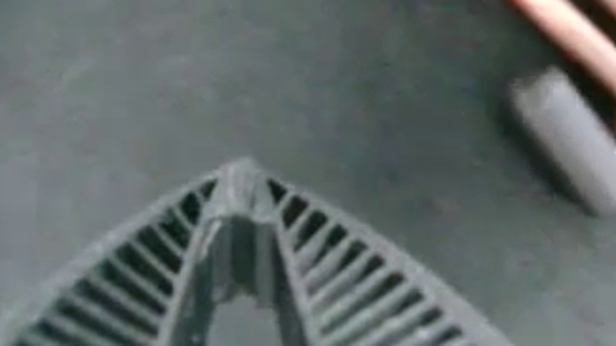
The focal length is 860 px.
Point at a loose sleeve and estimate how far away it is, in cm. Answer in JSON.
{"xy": [577, 137], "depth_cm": 20.5}
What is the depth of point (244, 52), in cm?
19.8
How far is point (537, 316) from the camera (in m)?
0.206
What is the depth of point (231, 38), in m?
0.198
